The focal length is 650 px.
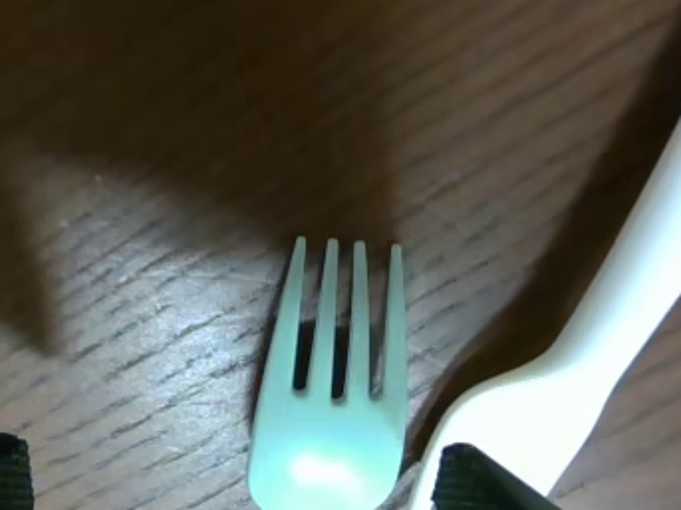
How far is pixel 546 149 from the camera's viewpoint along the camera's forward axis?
4.10 inches

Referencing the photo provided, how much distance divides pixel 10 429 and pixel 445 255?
3.25 inches

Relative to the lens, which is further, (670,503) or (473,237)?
(670,503)

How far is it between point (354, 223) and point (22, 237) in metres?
0.05

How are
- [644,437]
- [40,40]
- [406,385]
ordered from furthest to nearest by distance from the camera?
[644,437] → [406,385] → [40,40]

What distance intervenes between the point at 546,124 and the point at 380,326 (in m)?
0.04

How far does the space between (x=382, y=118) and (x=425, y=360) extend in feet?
0.14

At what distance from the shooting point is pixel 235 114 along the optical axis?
9.4 centimetres

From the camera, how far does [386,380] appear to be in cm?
10.7

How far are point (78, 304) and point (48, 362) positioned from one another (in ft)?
0.04

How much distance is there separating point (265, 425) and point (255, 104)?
51 mm

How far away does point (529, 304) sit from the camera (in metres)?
0.12

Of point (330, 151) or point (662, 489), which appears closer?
point (330, 151)

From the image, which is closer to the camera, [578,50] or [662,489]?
[578,50]

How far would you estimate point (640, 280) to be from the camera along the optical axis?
4.35 inches

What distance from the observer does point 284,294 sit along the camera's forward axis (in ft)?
0.35

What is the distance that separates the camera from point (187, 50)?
3.52 inches

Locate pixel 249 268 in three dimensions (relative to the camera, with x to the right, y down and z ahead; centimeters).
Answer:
(-1.5, 0.2, 10.4)

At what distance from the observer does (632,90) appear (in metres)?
0.10

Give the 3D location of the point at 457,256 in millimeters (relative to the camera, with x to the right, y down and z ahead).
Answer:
(18, 0, 109)

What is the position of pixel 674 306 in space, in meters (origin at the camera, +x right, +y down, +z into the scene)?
(0.055, 0.009, 0.119)

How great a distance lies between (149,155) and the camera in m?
0.09

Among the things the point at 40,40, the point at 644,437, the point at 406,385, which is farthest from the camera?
the point at 644,437
